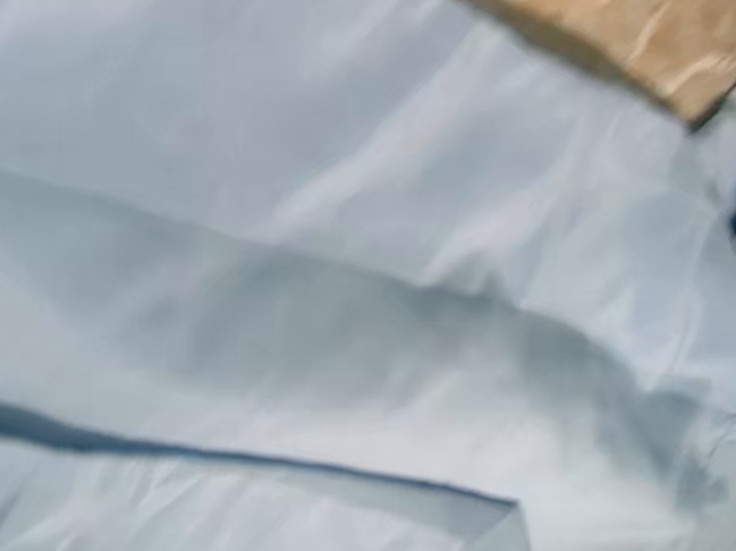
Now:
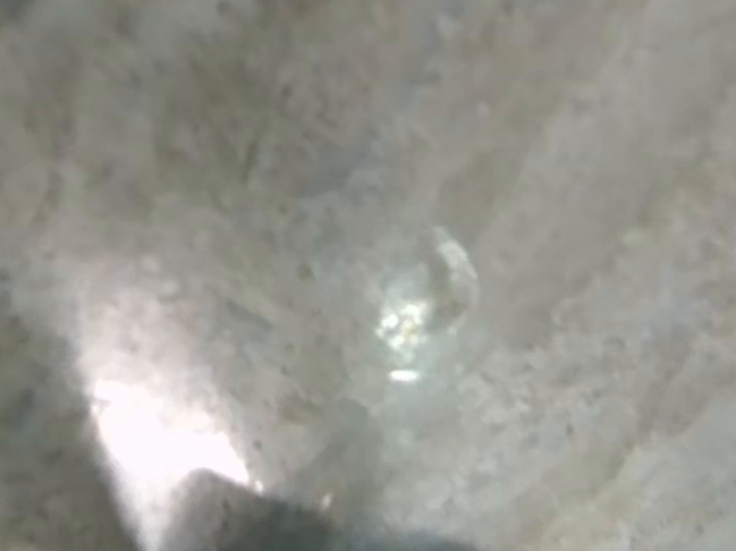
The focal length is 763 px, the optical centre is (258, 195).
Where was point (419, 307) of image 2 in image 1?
out of view
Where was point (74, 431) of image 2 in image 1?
out of view
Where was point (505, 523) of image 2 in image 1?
out of view
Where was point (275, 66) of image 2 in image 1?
out of view
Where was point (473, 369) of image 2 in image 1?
out of view
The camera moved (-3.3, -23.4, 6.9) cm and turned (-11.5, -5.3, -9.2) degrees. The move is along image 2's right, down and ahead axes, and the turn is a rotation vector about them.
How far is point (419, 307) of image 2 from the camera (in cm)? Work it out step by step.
Match in image 1: out of view, so can't triangulate
Depth by eye ≈ 8.2 cm
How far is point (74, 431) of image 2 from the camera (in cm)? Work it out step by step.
Match in image 1: out of view, so can't triangulate
Depth by eye ≈ 7.7 cm
